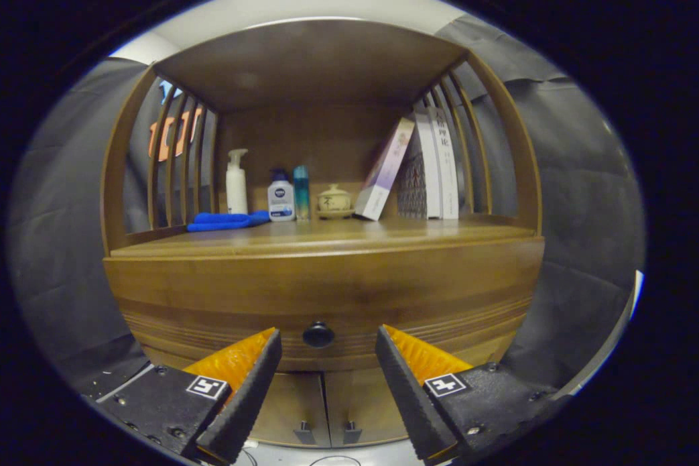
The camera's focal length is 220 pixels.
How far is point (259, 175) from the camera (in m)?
0.498
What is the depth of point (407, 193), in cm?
43.8
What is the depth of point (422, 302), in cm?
18.4
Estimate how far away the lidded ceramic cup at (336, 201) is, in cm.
46.4
